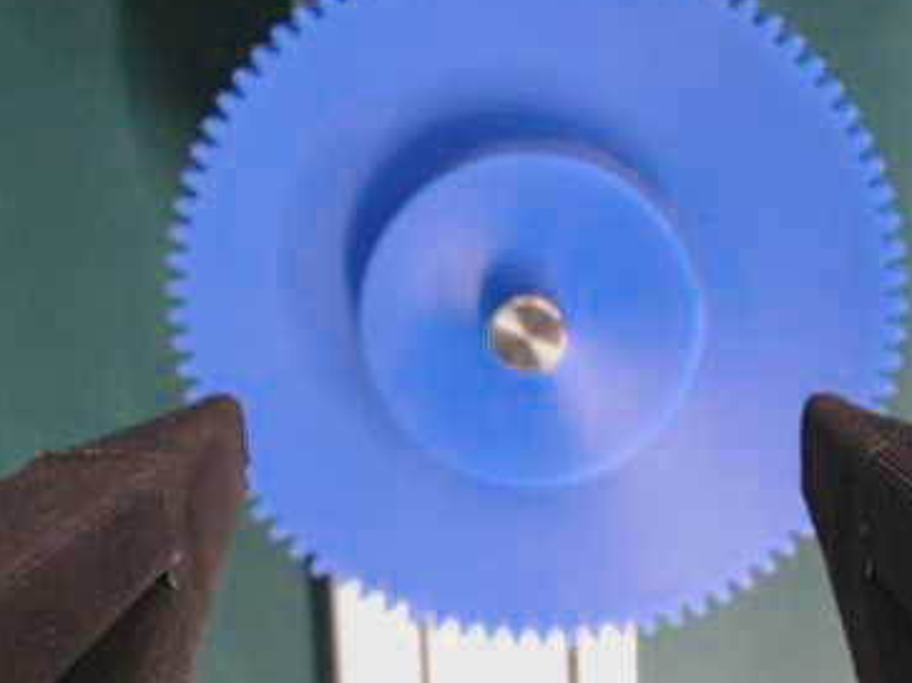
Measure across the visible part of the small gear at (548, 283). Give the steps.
Real size ≈ 12.5 cm
Endpoints: (172, 283), (903, 283)
Size in pixels = 903 - 172 = 731 px
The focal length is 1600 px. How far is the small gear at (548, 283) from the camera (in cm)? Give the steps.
Distance = focal length × real size / size in pixels = 1600 × 12.5 / 731 = 27.4 cm
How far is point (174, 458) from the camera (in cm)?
14.0
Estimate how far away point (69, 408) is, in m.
0.35
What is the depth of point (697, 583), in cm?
28.3
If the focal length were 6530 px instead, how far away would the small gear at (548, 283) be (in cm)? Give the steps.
Distance = focal length × real size / size in pixels = 6530 × 12.5 / 731 = 111.7 cm
